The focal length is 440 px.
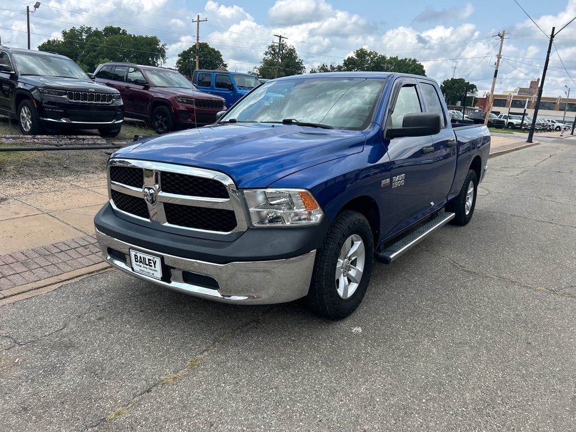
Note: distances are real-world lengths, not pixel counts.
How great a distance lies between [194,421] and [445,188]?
371cm

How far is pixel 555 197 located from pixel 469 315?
21.7ft

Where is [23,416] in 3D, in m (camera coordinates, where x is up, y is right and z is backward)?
(-1.02, -1.34, -2.22)

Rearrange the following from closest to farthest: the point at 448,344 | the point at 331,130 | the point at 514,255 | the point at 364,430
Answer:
the point at 364,430 → the point at 448,344 → the point at 331,130 → the point at 514,255

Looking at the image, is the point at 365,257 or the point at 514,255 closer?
the point at 365,257

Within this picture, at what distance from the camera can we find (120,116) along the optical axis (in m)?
9.32

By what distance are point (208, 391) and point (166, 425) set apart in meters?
0.31

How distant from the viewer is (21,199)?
5.63 m

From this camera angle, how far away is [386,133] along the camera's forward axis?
3547mm

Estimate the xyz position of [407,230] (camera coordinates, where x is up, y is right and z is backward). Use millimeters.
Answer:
(-151, 1215, -4449)

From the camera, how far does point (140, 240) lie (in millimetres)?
2844

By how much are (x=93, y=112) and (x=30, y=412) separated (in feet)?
25.0

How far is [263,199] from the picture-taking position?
2605mm

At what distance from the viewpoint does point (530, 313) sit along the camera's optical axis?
353 cm

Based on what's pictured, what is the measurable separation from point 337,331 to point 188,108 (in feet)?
28.1

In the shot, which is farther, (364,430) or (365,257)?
(365,257)

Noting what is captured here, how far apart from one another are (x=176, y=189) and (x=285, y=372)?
51.7 inches

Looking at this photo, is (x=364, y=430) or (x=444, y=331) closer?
(x=364, y=430)

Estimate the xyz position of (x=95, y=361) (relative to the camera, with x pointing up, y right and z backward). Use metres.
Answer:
(-0.90, -1.18, -2.69)

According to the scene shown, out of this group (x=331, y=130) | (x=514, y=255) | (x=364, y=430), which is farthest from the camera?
(x=514, y=255)

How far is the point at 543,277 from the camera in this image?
14.2 feet

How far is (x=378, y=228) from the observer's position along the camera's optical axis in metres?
3.55

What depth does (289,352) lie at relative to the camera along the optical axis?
2832mm
